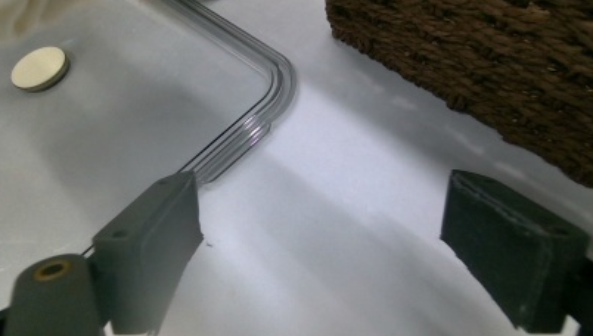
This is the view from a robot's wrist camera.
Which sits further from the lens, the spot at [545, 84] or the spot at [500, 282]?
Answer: The spot at [545, 84]
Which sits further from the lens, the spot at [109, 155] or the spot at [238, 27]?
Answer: The spot at [238, 27]
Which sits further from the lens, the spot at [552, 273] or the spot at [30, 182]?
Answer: The spot at [30, 182]
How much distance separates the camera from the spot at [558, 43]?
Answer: 10.1 cm
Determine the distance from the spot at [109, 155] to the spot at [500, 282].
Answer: 17.4 cm
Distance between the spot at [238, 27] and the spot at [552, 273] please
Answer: 19.6 cm
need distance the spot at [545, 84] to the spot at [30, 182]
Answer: 23.4 cm
